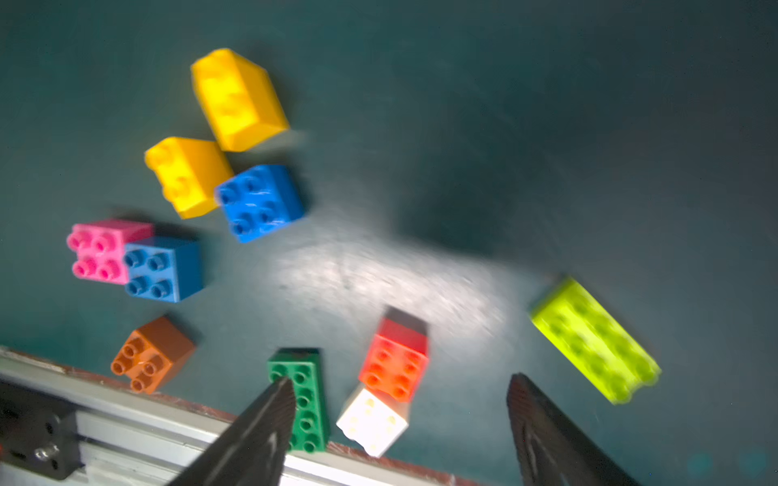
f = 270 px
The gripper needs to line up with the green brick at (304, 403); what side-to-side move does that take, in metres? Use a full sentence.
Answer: Centering the tool tip on the green brick at (304, 403) calls for a sideways translation of 0.060 metres left.
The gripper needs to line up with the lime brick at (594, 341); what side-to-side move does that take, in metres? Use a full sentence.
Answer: Centering the tool tip on the lime brick at (594, 341) calls for a sideways translation of 0.109 metres right.
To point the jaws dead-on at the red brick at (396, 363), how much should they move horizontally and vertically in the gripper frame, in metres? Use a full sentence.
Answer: The alignment correction needed for the red brick at (396, 363) in the gripper frame is 0.001 metres right and 0.042 metres down.
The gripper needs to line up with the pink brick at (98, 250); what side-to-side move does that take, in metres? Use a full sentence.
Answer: Centering the tool tip on the pink brick at (98, 250) calls for a sideways translation of 0.180 metres left.
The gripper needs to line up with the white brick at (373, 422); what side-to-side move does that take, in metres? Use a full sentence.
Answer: Centering the tool tip on the white brick at (373, 422) calls for a sideways translation of 0.012 metres left.
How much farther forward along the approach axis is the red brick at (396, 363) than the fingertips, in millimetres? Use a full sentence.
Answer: In the gripper's forward direction, the gap from the tips to the red brick at (396, 363) measures 49 millimetres.
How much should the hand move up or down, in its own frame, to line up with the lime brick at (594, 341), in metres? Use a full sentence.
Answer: The gripper's vertical error to the lime brick at (594, 341), expressed in its own frame, is 0.025 metres down.
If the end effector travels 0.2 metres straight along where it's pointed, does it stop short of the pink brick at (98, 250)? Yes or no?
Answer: No.
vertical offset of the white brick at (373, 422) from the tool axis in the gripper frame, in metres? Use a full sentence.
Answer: In gripper coordinates, the vertical correction needed to align with the white brick at (373, 422) is 0.082 metres down.
